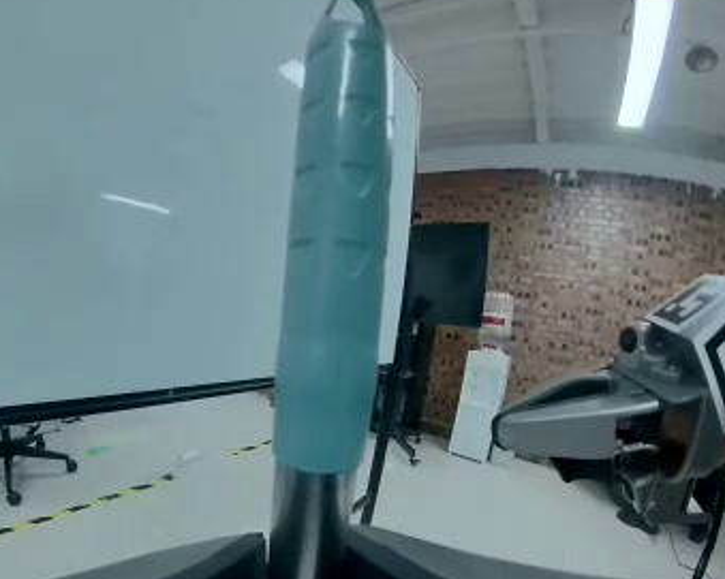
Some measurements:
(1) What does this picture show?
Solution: It shows a gripper holding up a teal-handled tool in a room with a whiteboard, a water dispenser and a second gripper.
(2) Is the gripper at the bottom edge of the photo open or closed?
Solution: It is closed around the metal shaft of an object.
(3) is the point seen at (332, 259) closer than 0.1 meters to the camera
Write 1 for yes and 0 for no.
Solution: 1
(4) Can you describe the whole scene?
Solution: A teal-handled object with a metal shaft is held upright close to the camera, between the dark fingers at the bottom edge. Behind it are a large whiteboard, a dark screen on a stand, a water dispenser and a brick wall, with a white floor marked by yellow and black tape. Another gray gripper with a black and white marker on it is visible at the right.
